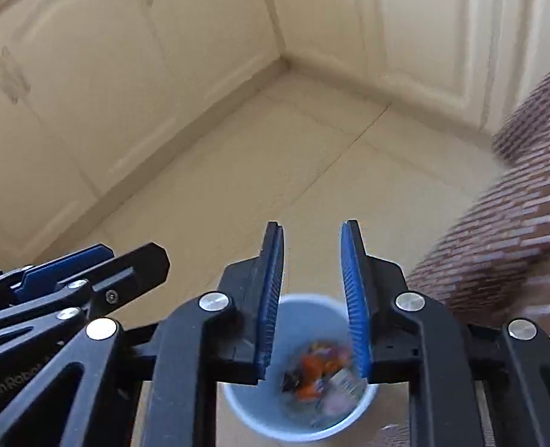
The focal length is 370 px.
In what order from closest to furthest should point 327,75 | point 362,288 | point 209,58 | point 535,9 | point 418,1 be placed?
point 362,288 < point 535,9 < point 418,1 < point 209,58 < point 327,75

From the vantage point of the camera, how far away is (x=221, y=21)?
105.7cm

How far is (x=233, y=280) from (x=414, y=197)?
0.923m

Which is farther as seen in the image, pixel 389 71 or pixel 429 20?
pixel 389 71

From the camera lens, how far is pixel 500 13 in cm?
57.7

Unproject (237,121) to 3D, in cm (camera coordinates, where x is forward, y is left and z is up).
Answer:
(128.8, 13.8, 36.1)

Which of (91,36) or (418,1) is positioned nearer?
(418,1)

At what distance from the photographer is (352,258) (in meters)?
0.104

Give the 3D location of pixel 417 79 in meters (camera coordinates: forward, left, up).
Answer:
(0.927, -0.401, 0.394)

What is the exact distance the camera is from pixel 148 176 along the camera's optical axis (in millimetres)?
1214

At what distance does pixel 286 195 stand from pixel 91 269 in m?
0.948

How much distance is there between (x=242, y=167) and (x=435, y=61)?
0.660m

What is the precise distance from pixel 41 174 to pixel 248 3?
2.861 ft

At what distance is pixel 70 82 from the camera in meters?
0.851

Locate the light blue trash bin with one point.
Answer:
(292, 426)

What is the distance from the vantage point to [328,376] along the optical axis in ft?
2.346

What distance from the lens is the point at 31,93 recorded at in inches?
31.06

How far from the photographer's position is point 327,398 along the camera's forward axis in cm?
70.0
